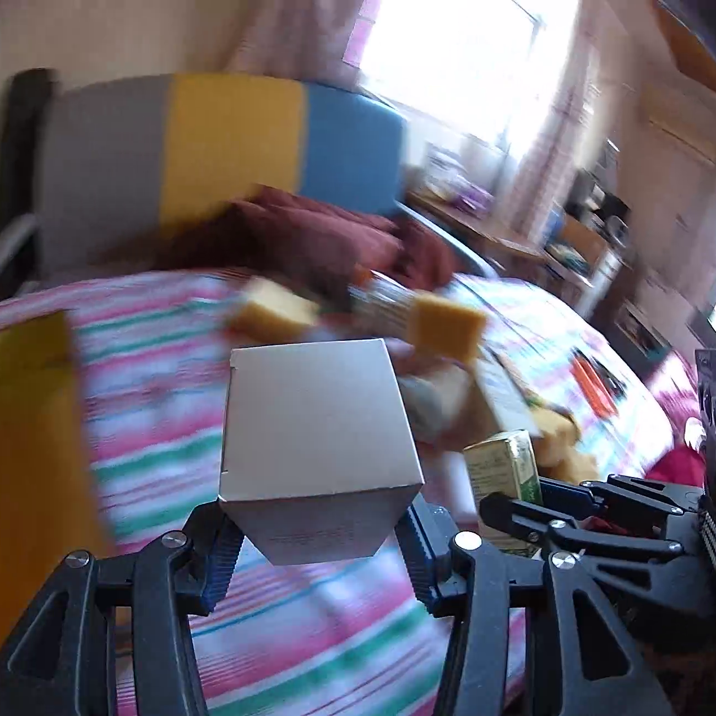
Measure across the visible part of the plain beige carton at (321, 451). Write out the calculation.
Physical span ≈ 4.7 cm
Edge pixels: (221, 459), (414, 445)
Span in pixels = sqrt((414 - 221)^2 + (459 - 445)^2) = 194 px
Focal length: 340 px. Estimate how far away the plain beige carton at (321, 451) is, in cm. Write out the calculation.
Depth = focal length * physical span / span in pixels = 340 * 4.7 / 194 = 8.2 cm
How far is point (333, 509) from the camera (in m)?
0.081
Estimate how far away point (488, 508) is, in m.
0.174
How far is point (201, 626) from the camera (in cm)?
15.1
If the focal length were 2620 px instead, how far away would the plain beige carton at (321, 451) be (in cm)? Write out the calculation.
Depth = focal length * physical span / span in pixels = 2620 * 4.7 / 194 = 63.5 cm
